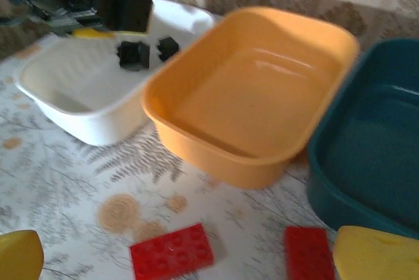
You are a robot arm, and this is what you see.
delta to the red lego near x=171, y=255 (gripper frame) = left 1 cm, down 12 cm, forward 10 cm
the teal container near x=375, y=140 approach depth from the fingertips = 21 cm
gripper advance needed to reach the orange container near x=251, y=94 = 29 cm
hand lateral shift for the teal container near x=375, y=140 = right 21 cm
